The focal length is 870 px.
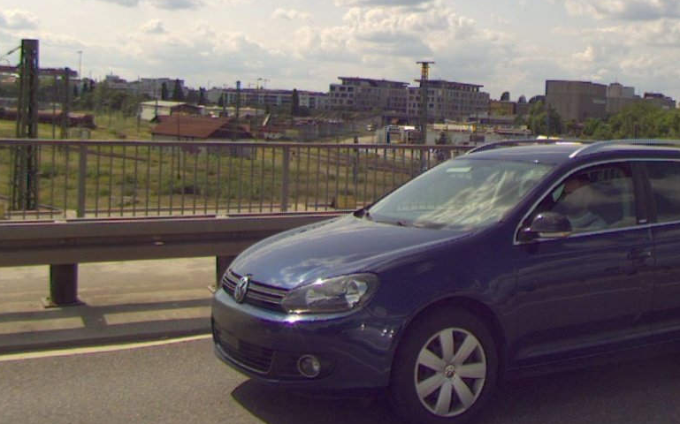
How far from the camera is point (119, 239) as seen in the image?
686 centimetres

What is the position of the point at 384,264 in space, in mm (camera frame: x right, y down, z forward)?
(237, 261, 4600)

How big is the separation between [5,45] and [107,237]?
2036cm

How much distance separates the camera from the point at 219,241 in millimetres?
7203

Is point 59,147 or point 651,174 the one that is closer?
point 651,174

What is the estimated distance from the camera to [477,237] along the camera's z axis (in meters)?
4.69

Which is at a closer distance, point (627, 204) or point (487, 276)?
point (487, 276)

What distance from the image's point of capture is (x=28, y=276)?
7462mm

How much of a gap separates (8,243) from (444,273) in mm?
3584

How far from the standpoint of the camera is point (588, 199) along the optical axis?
6.85 metres

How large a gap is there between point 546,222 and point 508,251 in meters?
0.30

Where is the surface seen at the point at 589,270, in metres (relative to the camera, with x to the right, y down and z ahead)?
(1.42, 0.32, 4.92)

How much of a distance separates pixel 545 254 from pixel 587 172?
72 cm

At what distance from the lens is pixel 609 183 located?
574 cm

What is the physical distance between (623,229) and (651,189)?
1.49 ft

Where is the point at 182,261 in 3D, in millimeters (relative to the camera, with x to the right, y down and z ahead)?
(-1442, 431, 8266)

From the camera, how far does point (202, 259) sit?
8.38m

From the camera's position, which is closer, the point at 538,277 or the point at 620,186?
the point at 538,277

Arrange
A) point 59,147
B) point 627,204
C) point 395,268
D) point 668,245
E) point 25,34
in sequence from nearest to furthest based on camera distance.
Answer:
point 395,268 < point 668,245 < point 627,204 < point 59,147 < point 25,34

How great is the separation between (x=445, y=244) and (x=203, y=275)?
11.8ft

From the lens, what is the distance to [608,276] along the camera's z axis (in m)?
5.01

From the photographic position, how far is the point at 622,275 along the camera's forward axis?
17.0 ft

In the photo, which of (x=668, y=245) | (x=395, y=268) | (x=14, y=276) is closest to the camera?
(x=395, y=268)
